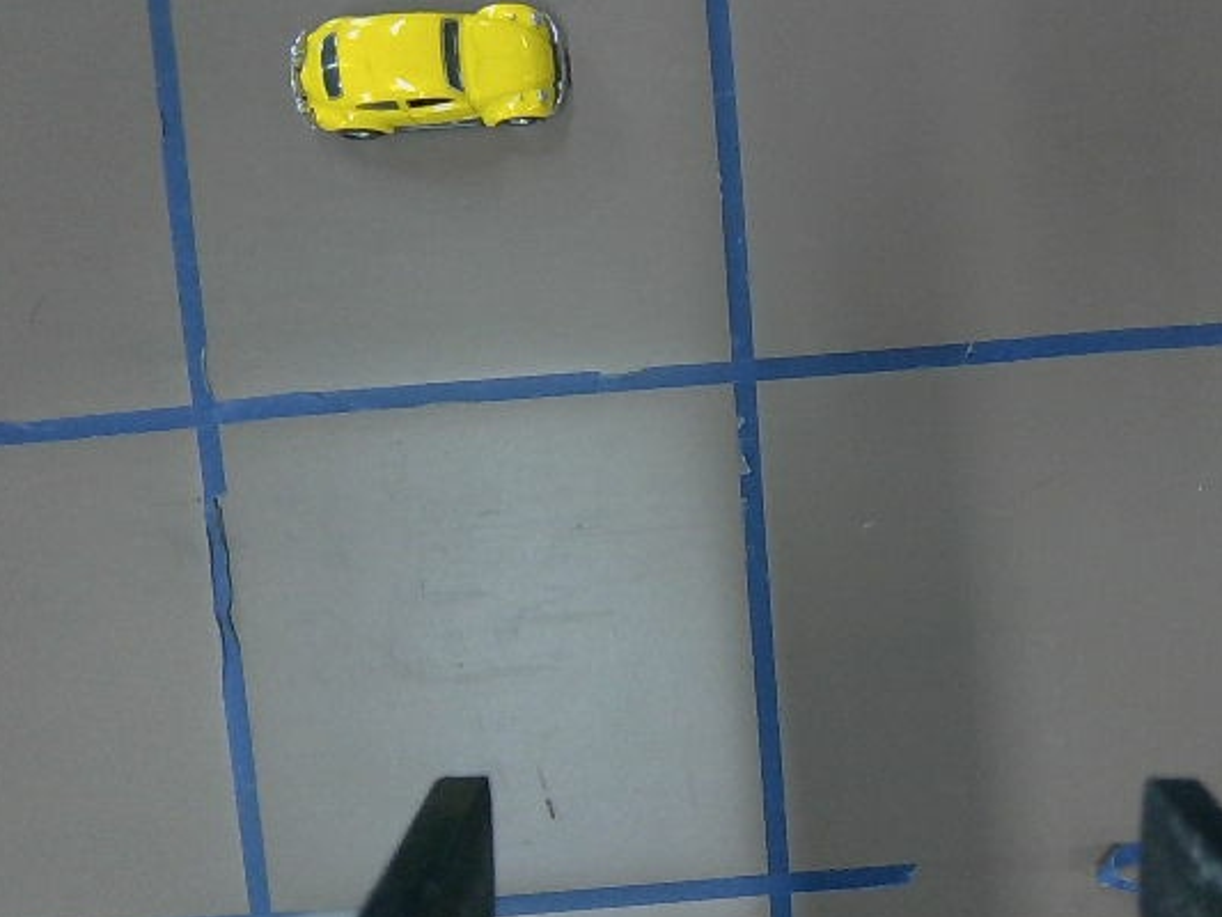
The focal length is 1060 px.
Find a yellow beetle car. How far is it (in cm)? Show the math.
Location: (395, 72)
Edges: (291, 83), (568, 59)
Span in pixels = √((568 − 291)² + (83 − 59)²) = 278 px
Real span ≈ 11.4 cm
Depth = focal length × real span ÷ span in pixels = 1060 × 11.4 ÷ 278 = 43.5 cm
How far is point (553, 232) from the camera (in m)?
0.466
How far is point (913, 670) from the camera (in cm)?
48.5
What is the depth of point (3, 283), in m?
0.461
